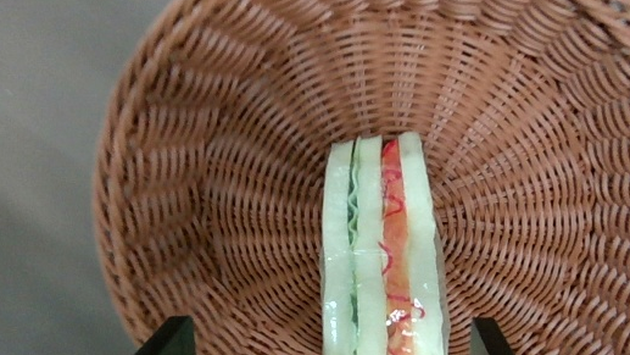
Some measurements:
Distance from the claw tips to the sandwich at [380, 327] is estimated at 33 mm.
